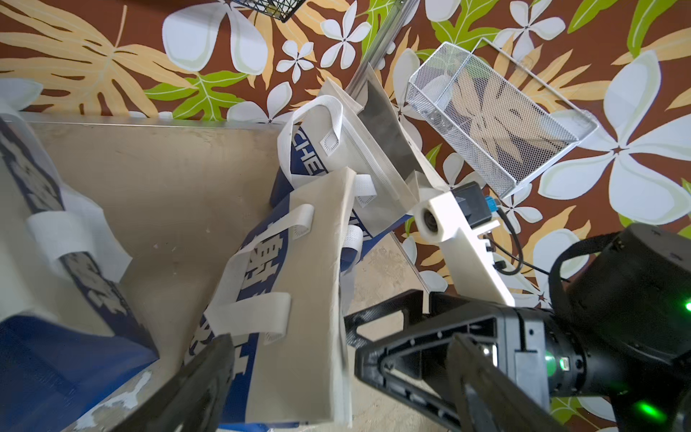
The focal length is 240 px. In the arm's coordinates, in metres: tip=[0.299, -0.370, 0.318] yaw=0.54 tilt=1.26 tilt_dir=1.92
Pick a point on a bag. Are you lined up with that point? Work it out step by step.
Bag: pixel (77, 366)
Spot straight below the gripper: (275, 383)
Error right in the picture: about -0.123 m
Error up in the picture: about 0.017 m
Picture right, in the arm's axes = (cos(yaw), sin(yaw)) = (cos(0.54), sin(0.54)) = (0.858, 0.514)
Picture up, in the arm's axes = (-sin(yaw), cos(yaw)) = (-0.514, 0.858)
Move = error right * picture right + error up * picture up = -0.123 * (0.858, 0.514) + 0.017 * (-0.514, 0.858) = (-0.114, -0.049) m
Goal = tip + move = (0.299, -0.370) + (-0.114, -0.049) = (0.185, -0.419) m
Length of the move = sqrt((-0.114)^2 + (-0.049)^2) = 0.124 m
Lined up (within 0.02 m)? 0.124 >= 0.02, so no
